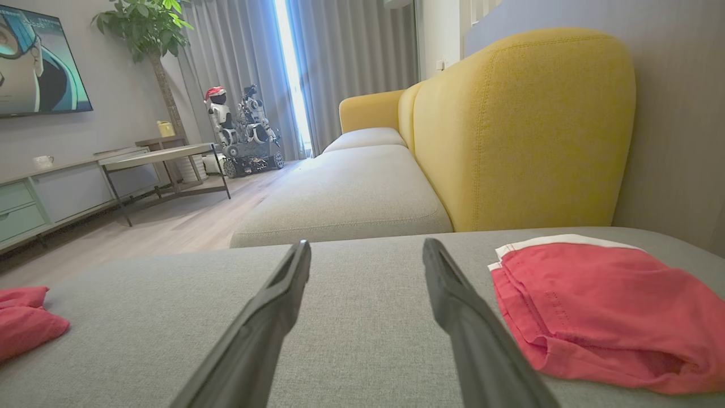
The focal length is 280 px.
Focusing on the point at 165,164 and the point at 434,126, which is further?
the point at 165,164

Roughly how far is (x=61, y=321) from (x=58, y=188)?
2265mm

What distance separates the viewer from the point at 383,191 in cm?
75.5

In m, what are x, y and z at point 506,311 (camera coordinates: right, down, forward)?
(0.136, 0.080, 0.262)

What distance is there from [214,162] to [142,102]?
2.977 ft

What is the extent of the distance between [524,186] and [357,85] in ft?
11.212

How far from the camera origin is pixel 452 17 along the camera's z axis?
1686 mm

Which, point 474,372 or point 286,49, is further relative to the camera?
point 286,49

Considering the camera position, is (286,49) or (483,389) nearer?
(483,389)

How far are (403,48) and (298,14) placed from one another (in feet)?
4.284

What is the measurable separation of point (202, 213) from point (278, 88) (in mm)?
2220

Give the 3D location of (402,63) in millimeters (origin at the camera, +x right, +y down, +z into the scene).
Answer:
(485, -1981, 3354)

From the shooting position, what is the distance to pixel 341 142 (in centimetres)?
199.5

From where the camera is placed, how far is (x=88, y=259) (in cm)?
153.4

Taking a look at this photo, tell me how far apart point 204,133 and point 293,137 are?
3.892 ft

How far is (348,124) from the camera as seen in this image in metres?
2.898

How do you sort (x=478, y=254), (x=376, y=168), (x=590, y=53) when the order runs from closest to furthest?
(x=478, y=254), (x=590, y=53), (x=376, y=168)

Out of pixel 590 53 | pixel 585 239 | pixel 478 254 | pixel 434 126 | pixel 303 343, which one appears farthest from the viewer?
pixel 434 126

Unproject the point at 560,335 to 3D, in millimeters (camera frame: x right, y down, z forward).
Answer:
(154, 85, 213)

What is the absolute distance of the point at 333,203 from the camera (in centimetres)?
72.0

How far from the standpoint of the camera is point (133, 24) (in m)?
2.566

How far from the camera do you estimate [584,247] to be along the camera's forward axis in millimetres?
281

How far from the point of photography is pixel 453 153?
63.1 cm
